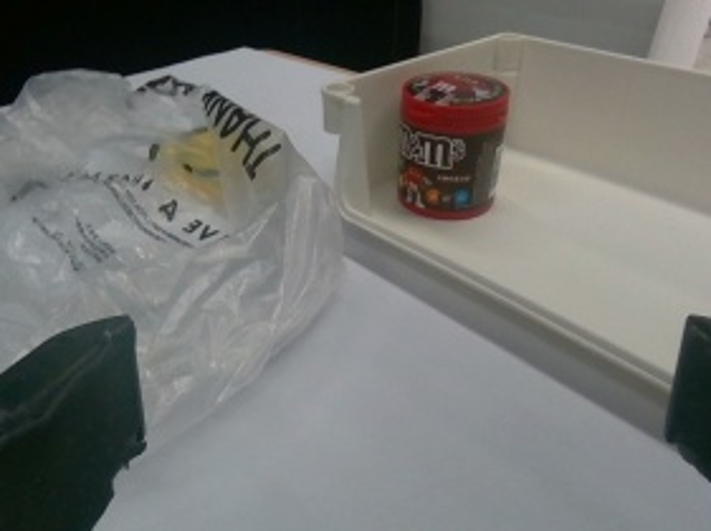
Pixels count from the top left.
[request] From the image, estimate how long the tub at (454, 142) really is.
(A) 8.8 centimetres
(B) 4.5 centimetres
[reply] (A) 8.8 centimetres
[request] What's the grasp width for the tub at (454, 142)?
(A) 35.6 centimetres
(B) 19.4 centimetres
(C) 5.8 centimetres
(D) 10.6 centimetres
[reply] (C) 5.8 centimetres
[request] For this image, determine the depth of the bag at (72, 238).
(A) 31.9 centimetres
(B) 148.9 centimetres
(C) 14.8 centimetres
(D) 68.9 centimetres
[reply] (A) 31.9 centimetres
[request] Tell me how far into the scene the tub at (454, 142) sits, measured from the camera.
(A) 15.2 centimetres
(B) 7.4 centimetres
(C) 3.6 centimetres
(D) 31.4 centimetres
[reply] (D) 31.4 centimetres
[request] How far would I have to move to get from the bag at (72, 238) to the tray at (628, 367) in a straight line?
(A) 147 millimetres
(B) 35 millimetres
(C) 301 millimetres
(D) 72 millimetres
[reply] (C) 301 millimetres
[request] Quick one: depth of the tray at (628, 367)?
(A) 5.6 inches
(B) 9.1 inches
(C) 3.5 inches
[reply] (B) 9.1 inches
